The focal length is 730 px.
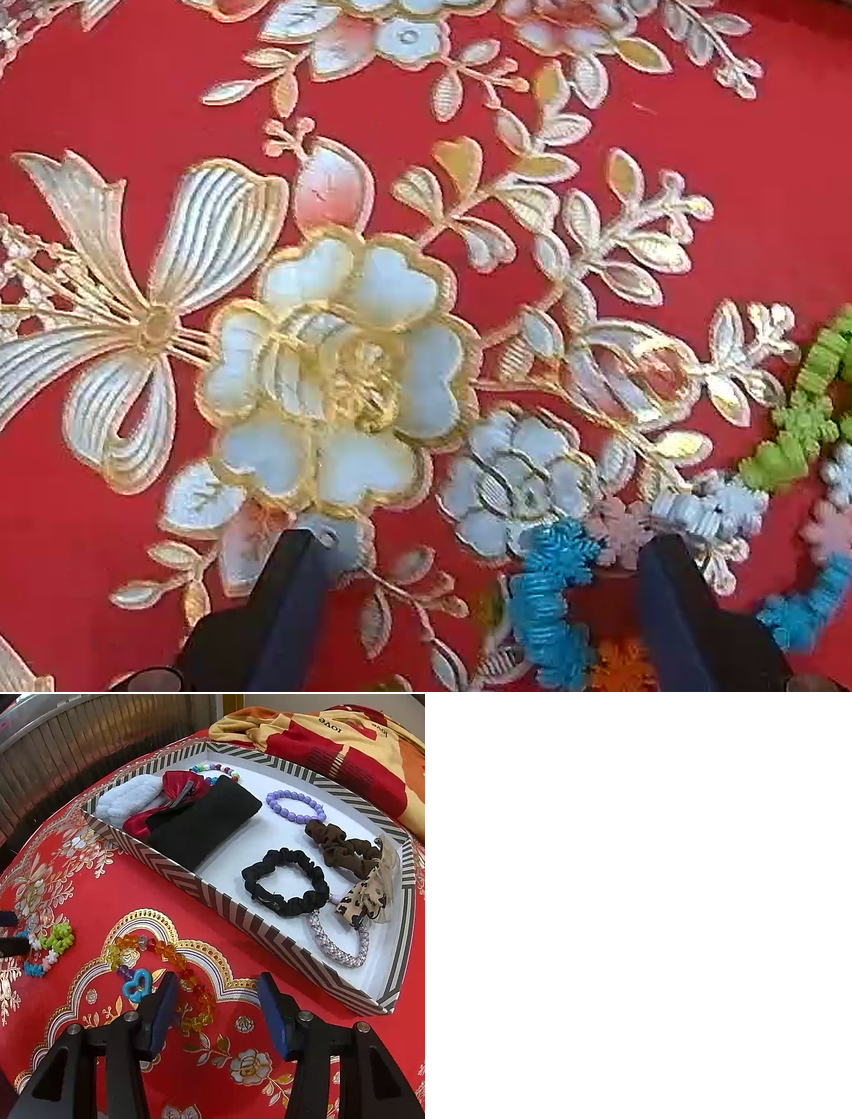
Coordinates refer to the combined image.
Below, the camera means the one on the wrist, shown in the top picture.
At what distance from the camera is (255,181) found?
0.142 m

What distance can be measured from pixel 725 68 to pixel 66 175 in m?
0.147

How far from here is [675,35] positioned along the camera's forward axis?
146 millimetres

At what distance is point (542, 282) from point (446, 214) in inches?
0.89

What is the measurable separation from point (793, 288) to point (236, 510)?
117 mm

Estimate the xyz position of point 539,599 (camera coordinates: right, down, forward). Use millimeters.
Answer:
(19, 43, 118)

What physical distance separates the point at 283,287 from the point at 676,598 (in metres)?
0.089

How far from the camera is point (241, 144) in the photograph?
5.66 inches

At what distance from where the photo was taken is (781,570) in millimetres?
121

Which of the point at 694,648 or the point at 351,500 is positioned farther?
the point at 351,500

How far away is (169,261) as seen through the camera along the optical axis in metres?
0.139

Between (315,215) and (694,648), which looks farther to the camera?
(315,215)

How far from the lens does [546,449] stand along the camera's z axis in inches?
5.09

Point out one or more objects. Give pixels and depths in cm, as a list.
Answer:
- red floral tablecloth [74,269]: 14.0 cm

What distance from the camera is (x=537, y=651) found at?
11.7cm

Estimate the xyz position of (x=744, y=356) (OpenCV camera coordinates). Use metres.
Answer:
(0.061, 0.002, 0.131)

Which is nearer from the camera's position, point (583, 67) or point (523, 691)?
point (523, 691)

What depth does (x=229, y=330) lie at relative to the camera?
136mm
